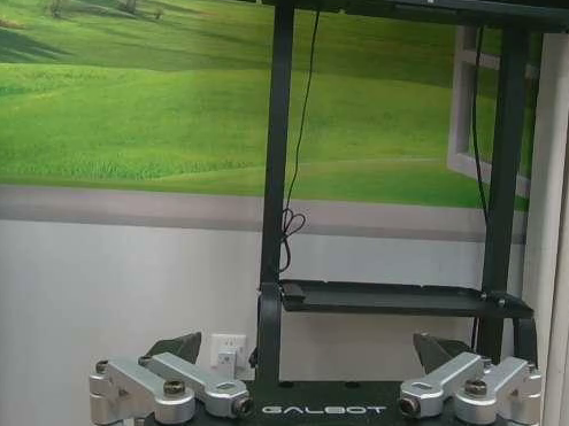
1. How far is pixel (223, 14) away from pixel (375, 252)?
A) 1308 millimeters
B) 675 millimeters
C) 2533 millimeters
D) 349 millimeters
B) 675 millimeters
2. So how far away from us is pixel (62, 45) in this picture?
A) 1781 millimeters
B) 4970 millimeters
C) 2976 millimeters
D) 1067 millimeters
D) 1067 millimeters
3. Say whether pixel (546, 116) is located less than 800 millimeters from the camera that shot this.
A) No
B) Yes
A) No
